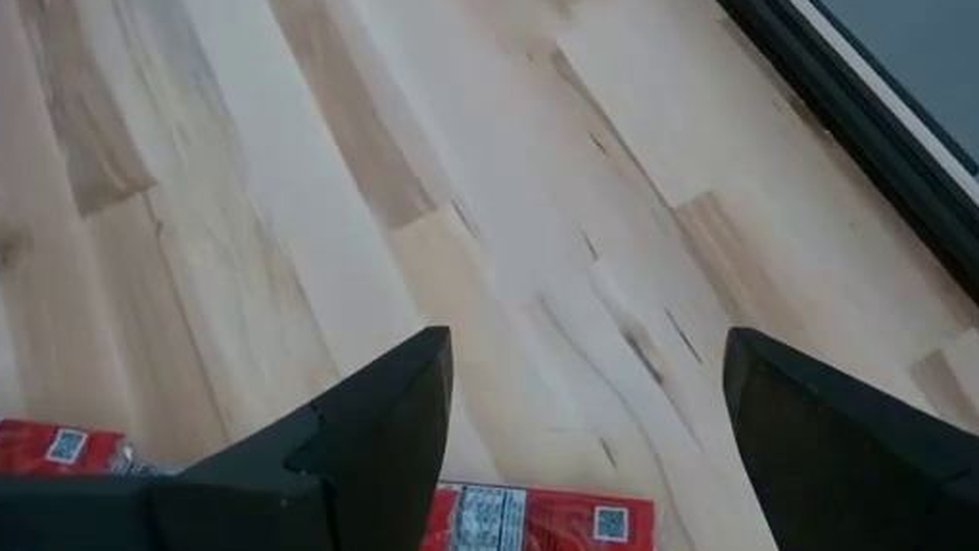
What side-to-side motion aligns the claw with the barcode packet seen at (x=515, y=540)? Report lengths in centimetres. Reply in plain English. Maybe 1.6 centimetres to the left.
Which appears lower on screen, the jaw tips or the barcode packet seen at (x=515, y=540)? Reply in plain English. The barcode packet seen at (x=515, y=540) is lower in the photo.
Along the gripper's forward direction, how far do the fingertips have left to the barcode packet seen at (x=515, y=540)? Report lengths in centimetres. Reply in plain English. 9.0 centimetres or so.
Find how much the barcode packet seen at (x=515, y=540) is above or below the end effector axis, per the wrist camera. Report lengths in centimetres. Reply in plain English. Roughly 13.6 centimetres down.
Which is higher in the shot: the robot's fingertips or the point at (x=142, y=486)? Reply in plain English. The robot's fingertips are higher in the shot.
